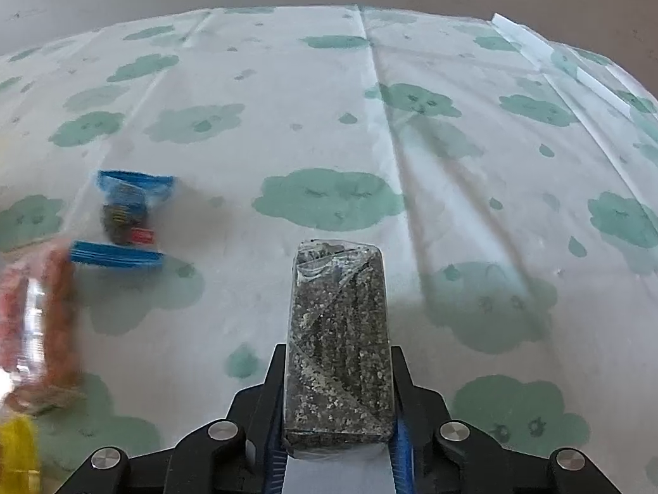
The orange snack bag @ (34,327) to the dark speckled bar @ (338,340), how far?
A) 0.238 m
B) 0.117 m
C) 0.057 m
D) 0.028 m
B)
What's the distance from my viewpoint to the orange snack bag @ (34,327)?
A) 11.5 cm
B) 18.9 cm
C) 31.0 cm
A)
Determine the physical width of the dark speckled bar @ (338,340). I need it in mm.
26 mm
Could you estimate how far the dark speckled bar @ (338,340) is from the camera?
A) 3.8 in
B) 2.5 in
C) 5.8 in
A)
